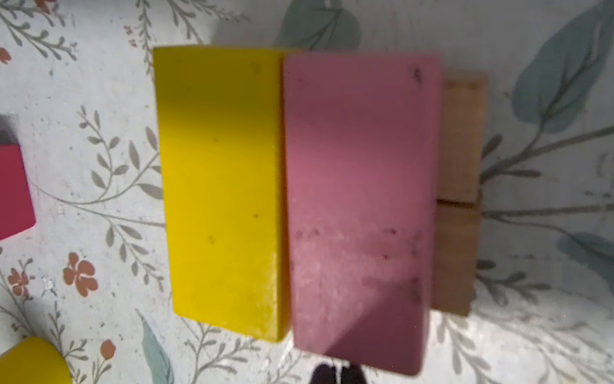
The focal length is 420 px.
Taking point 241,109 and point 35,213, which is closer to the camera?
point 241,109

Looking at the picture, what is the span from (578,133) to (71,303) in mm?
180

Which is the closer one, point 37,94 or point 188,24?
point 188,24

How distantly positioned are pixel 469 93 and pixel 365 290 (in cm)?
4.2

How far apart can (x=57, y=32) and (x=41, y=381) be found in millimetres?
125

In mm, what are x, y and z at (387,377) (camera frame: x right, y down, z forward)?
(24, 50, 126)

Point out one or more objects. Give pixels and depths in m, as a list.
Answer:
- pink bar [360, 205]: 0.080 m
- yellow bar [223, 191]: 0.092 m

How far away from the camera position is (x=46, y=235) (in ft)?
0.554

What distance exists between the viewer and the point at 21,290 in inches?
7.30

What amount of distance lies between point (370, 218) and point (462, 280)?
0.094 ft

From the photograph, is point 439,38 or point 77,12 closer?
point 439,38

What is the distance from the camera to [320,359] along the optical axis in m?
0.134

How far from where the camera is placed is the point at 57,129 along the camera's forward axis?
5.89 inches

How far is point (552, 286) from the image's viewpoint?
0.324ft

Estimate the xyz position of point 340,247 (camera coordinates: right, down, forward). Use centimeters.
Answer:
(0.7, 1.0, 8.5)

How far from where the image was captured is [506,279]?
103mm

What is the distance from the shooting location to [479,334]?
0.362 ft

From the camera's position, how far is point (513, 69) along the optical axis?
8.8 centimetres
